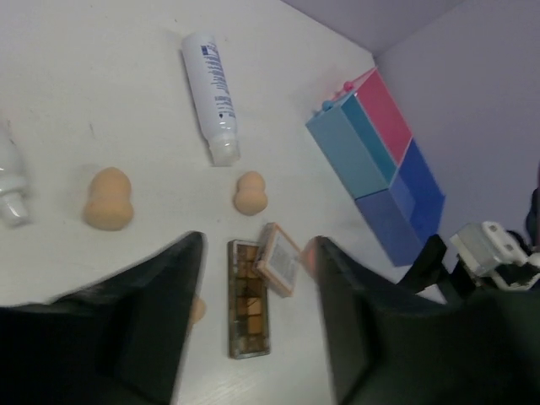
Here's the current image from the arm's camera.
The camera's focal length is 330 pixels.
Suppose the image is rotated 180 degrees. Which of the white tube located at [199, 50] or the long brown eyeshadow palette would end up nearer the top edge? Answer: the long brown eyeshadow palette
If a banner gradually covered the image from the top down, which of the white tube or the long brown eyeshadow palette would be hidden first? Answer: the white tube
